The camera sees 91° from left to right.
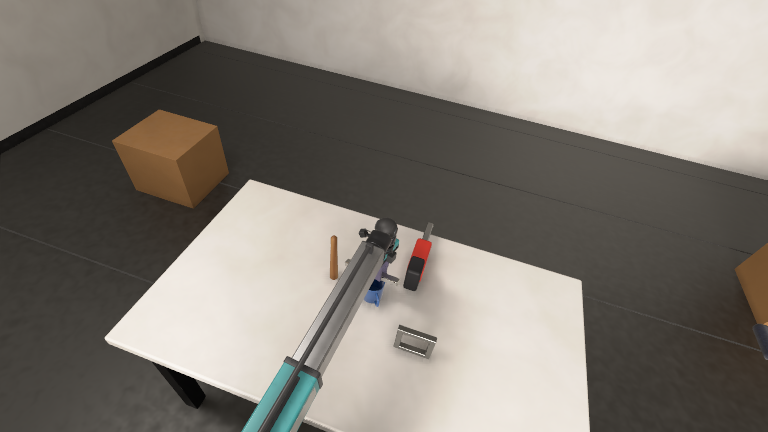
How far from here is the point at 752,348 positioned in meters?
2.458

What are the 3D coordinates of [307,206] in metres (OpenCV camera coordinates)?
(-0.380, -0.047, 1.899)

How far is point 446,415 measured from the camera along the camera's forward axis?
1.285 m

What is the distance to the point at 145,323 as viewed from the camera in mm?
1405

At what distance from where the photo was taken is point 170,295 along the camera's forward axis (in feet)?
4.899

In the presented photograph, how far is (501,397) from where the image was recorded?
1.344 meters

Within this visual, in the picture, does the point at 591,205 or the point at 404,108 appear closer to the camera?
the point at 591,205

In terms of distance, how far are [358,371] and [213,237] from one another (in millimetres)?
884

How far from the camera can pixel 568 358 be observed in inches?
57.90

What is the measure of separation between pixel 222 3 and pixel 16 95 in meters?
2.275

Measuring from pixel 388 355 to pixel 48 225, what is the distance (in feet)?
8.608

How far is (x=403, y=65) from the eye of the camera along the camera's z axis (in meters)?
4.208

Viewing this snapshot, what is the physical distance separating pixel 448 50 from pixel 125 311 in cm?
358.0

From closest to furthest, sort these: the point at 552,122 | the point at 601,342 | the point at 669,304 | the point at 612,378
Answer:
the point at 612,378 → the point at 601,342 → the point at 669,304 → the point at 552,122

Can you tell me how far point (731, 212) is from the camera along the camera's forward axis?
341.3 centimetres

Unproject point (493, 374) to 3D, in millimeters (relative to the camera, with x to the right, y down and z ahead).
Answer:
(400, 579, 1399)

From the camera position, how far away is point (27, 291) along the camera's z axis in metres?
2.255

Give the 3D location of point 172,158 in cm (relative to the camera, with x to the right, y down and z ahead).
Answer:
(-139.2, -37.8, 251.7)

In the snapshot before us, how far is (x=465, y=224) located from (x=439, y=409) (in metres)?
1.847

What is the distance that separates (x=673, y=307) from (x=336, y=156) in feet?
9.167

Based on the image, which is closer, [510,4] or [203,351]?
[203,351]

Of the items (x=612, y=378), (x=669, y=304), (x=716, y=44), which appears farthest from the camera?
(x=716, y=44)

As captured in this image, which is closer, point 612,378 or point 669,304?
point 612,378
